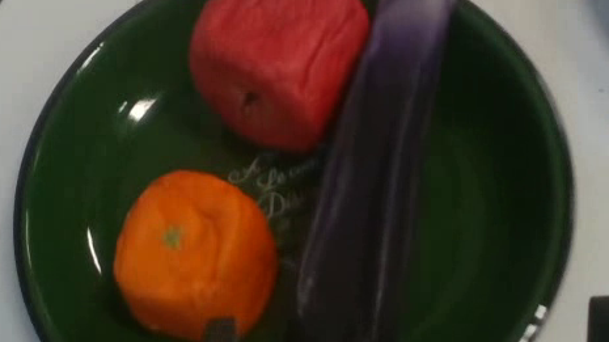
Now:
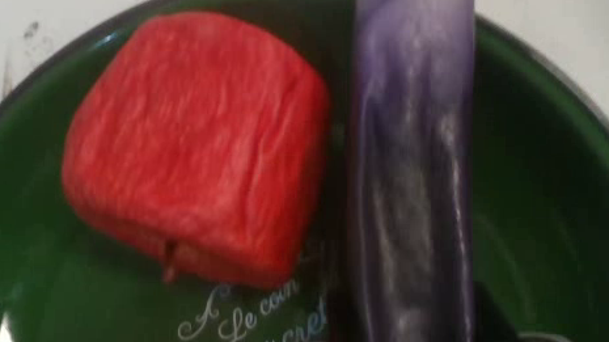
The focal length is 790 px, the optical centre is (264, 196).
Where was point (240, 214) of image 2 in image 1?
[304, 76]
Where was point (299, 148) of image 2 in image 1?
[347, 50]
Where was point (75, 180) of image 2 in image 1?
[204, 35]
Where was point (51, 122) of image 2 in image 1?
[173, 23]
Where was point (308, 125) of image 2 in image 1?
[355, 38]
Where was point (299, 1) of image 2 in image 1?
out of view
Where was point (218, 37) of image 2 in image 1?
out of view
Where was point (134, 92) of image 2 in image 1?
out of view
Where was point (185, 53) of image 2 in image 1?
out of view
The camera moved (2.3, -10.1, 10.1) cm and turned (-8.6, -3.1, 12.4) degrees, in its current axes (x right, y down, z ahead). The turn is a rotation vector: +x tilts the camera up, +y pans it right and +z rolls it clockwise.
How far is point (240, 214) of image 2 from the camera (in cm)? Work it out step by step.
Same point in image 1: (304, 76)
Lens distortion: small
Without the rotation = (304, 76) rotated by (8.6, 3.1, -12.4) degrees = (308, -60)
Disparity in y = -60 - 214 = -274 px
Pixels from centre = -60 - 196 = -256 px
Depth = (focal length * move down - pixels from centre * move ahead) / disparity = (790 * (-10.1) - (-256) * 10.1) / (-274) = (-7979 - (-2585.6)) / (-274) = -5393.4 / (-274) = 19.7 cm
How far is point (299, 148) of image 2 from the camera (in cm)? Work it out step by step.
Same point in image 1: (347, 50)
Lens distortion: small
Without the rotation = (347, 50) rotated by (8.6, 3.1, -12.4) degrees = (346, -98)
Disparity in y = -98 - 148 = -246 px
Pixels from centre = -98 - 196 = -294 px
Depth = (focal length * move down - pixels from centre * move ahead) / disparity = (790 * (-10.1) - (-294) * 10.1) / (-246) = (-7979 - (-2969.4)) / (-246) = -5009.6 / (-246) = 20.4 cm
